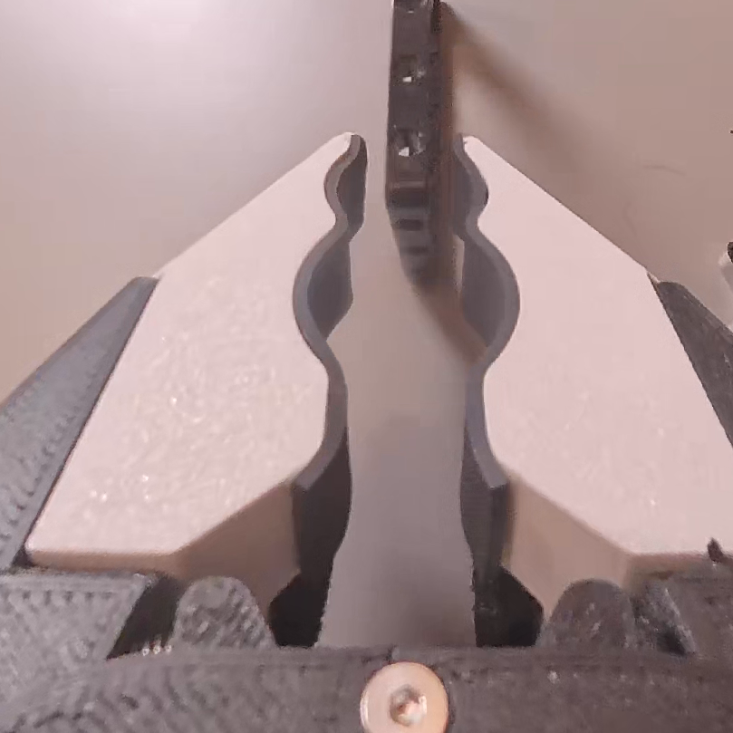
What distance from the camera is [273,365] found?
0.085 meters

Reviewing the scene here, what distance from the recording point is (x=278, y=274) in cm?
9.7

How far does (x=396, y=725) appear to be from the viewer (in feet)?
0.196

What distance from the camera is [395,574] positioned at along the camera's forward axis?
17.4 centimetres

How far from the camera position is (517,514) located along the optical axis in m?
0.073

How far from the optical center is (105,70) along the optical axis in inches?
8.04

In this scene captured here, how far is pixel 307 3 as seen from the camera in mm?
200
